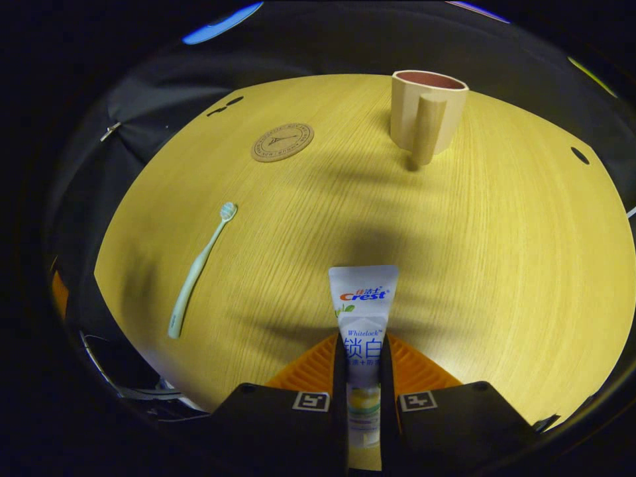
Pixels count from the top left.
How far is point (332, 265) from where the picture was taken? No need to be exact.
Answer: The camera is separated from point (332, 265) by 177 mm.
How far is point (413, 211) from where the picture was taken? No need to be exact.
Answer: The camera is separated from point (413, 211) by 179 mm.
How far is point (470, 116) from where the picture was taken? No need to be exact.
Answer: The camera is separated from point (470, 116) by 225 mm.
